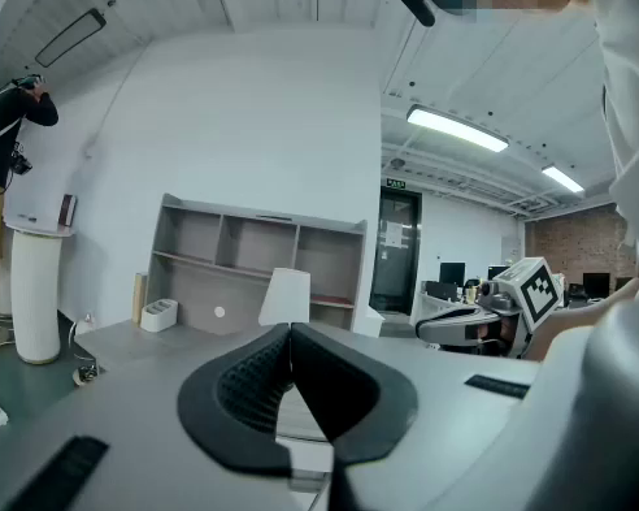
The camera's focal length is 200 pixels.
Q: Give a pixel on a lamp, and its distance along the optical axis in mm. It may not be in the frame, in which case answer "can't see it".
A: (285,295), 586 millimetres
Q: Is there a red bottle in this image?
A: No.
